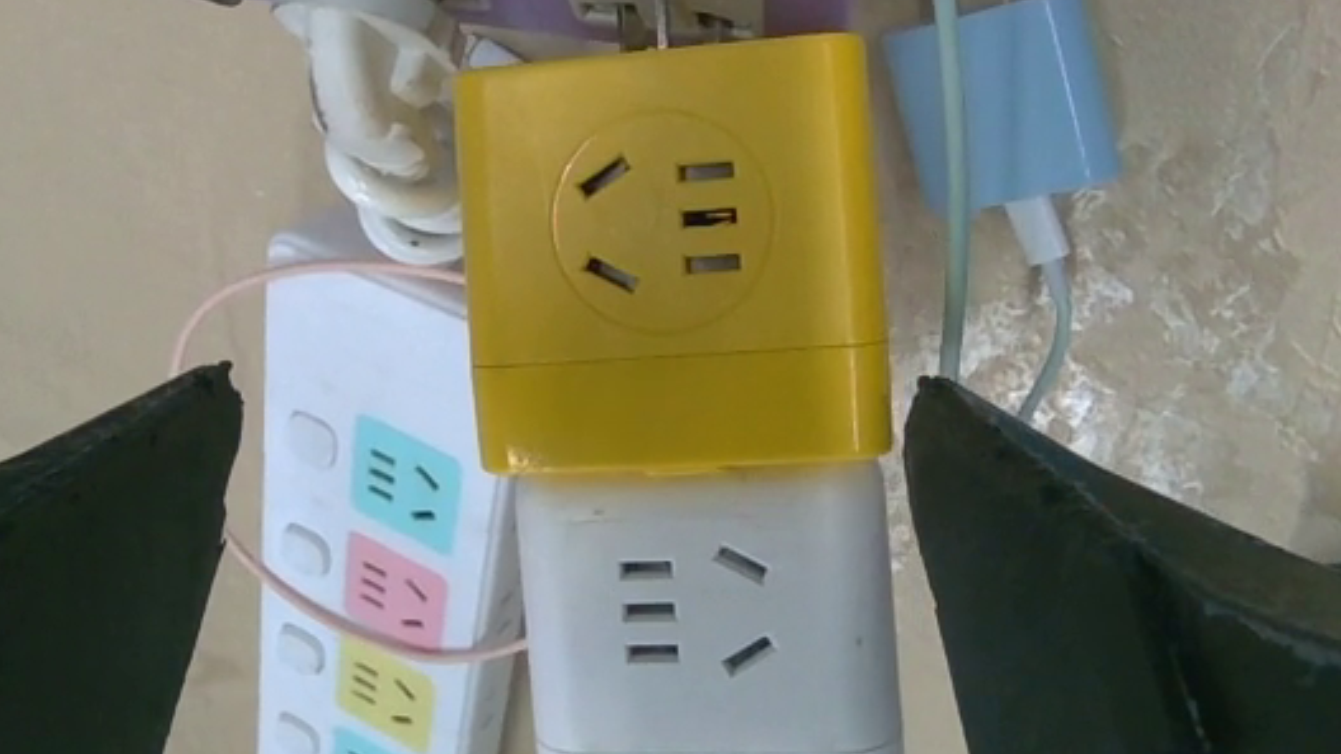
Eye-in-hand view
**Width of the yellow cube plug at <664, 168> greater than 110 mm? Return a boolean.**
False

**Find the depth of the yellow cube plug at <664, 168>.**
Depth: 139 mm.

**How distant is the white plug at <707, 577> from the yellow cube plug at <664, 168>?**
Around 56 mm.

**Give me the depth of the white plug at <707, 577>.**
It's 148 mm away.

